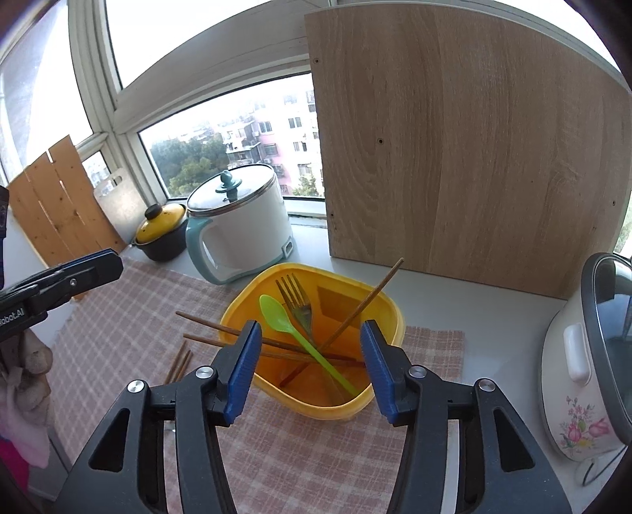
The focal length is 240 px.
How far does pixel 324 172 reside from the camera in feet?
1.14

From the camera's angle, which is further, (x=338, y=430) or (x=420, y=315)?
(x=420, y=315)

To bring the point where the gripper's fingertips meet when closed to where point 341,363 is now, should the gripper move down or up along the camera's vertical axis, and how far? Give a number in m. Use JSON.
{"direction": "down", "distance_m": 0.085}

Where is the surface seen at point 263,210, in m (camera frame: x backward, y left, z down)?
(-0.373, 0.076, -0.083)

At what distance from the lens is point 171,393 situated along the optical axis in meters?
0.07

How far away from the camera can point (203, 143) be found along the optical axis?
532 millimetres

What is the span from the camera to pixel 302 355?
23.3cm

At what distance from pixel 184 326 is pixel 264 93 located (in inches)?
18.31

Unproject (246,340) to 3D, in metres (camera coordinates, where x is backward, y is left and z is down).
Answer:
(-0.099, 0.028, 0.033)

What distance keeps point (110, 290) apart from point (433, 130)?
775mm

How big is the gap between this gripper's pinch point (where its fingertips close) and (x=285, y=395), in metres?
0.06

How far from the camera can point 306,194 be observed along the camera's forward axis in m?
0.55

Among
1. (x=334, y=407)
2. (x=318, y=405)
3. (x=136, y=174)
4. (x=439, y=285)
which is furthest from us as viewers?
(x=136, y=174)

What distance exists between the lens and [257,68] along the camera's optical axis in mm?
305

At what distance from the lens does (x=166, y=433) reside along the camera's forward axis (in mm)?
237

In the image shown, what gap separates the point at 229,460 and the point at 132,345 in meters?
0.30

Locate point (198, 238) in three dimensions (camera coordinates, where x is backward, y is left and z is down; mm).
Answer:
(-336, 171, -36)

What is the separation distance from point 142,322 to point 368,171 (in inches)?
19.47

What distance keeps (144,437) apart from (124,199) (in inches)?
32.79

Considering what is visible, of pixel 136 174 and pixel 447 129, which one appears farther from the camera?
pixel 136 174

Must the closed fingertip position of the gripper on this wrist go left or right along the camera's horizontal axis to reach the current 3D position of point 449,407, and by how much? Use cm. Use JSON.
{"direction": "right", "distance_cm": 4.5}

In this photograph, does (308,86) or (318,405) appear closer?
(318,405)

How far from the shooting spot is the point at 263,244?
403mm

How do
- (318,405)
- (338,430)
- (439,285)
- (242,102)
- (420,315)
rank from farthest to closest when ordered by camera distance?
(242,102) > (439,285) > (420,315) > (318,405) > (338,430)

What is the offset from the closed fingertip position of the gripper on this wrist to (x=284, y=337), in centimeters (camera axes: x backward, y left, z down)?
(-12.6, 3.1, 4.4)

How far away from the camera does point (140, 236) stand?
18.73 inches

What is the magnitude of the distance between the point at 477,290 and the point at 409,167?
0.22m
